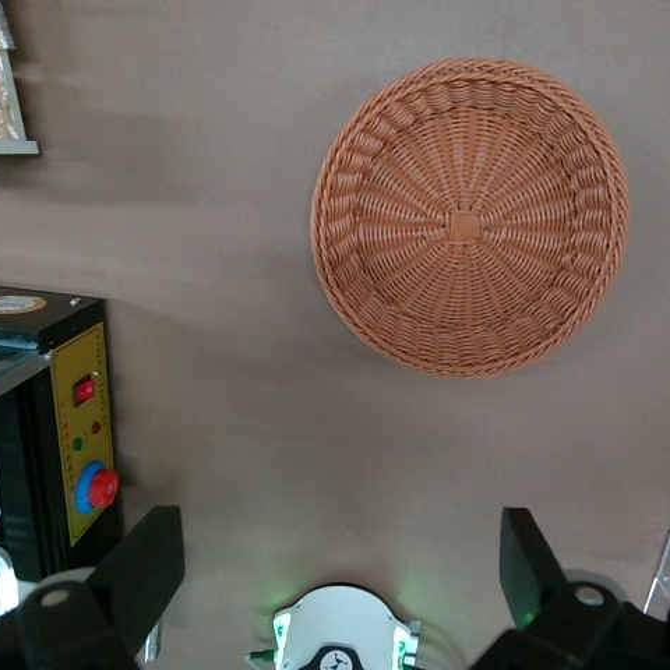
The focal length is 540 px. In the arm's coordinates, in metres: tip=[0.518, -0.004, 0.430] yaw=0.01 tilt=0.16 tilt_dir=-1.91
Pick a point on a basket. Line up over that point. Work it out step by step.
Basket: at (471, 208)
Spot straight below the gripper: (394, 266)
Error right in the picture ≈ 0.076 m
Error up in the picture ≈ 0.058 m
Picture right, in the arm's axes = (cos(yaw), sin(yaw)) = (cos(0.01), sin(0.01)) = (1.000, 0.010)
Picture up, in the arm's axes = (-sin(yaw), cos(yaw)) = (-0.010, 1.000)
Move = error right * picture right + error up * picture up = 0.076 * (1.000, 0.010) + 0.058 * (-0.010, 1.000) = (0.075, 0.059) m
Target = tip + move = (0.518, -0.004) + (0.075, 0.059) = (0.593, 0.055) m
Length of the move = sqrt(0.075^2 + 0.059^2) = 0.095 m
Already lined up (within 0.02 m)? 0.095 >= 0.02, so no
